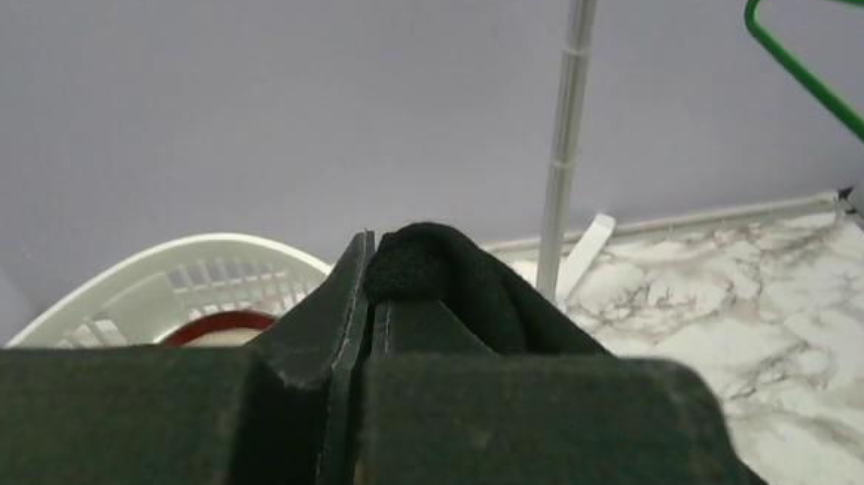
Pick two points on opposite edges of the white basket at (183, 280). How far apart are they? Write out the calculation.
Physical size ≈ 29.1 cm
Opposite edges: (33, 322), (314, 257)
Size in the image = √((314 - 33)² + (322 - 257)²) = 288 px
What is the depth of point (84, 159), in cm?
66.0
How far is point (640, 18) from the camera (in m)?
0.629
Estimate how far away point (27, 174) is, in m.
0.663
